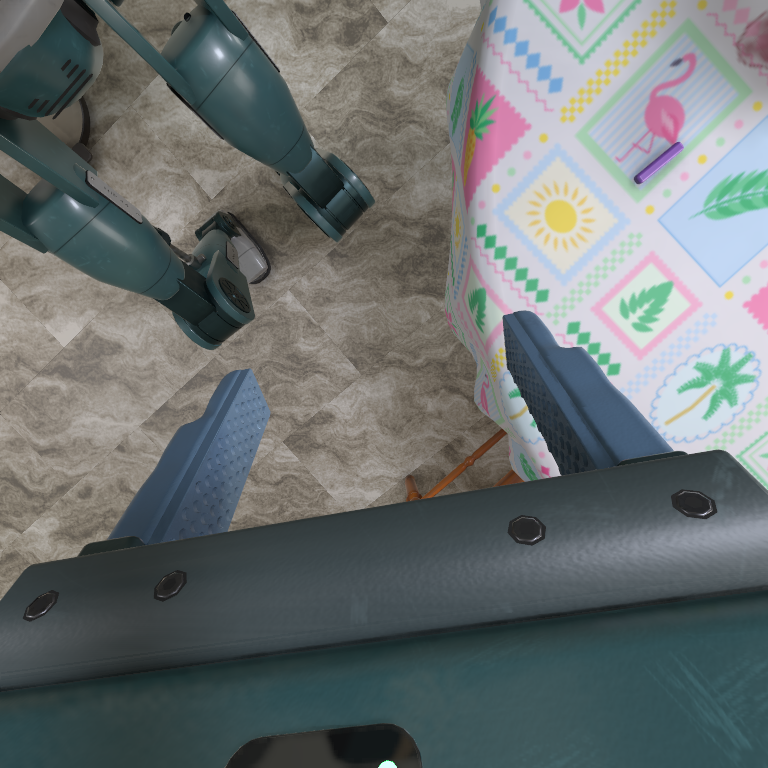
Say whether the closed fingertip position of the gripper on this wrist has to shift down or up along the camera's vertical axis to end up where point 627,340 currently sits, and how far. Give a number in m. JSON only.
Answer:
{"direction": "up", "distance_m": 0.036}

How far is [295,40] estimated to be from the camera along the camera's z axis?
1.08 m

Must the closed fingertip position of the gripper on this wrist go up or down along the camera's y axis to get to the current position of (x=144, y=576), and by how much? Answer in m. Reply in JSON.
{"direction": "down", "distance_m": 0.035}

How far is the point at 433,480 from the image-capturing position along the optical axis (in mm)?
1262

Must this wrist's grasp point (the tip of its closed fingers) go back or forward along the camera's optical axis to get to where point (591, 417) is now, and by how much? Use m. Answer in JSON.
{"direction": "back", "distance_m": 0.062}

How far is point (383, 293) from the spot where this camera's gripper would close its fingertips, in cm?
104.9

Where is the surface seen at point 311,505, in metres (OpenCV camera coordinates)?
(-0.215, 0.360, 1.301)

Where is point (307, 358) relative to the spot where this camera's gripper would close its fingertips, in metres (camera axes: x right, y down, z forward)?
(-0.211, -0.065, 1.068)

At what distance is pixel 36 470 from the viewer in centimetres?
134.1

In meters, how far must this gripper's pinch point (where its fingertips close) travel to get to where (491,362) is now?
0.32

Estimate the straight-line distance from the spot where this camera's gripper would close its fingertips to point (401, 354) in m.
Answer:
1.05

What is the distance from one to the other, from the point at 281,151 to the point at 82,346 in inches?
39.60

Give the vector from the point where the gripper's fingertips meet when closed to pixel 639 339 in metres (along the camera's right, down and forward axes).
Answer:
(0.246, -0.037, 0.267)

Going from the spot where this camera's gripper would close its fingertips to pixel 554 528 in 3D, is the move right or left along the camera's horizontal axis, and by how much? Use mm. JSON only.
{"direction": "right", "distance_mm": 24}

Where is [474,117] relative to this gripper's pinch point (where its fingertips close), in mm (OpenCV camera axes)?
(84, -238, 249)

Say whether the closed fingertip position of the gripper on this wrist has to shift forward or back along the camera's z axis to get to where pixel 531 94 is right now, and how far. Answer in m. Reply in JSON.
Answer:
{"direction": "forward", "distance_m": 0.235}

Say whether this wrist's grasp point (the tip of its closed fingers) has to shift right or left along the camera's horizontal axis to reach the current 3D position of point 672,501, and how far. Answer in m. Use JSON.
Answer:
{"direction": "right", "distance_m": 0.038}

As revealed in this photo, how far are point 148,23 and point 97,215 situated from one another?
2.969 feet

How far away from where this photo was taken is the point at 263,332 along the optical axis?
1216mm

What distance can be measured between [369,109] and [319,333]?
574mm
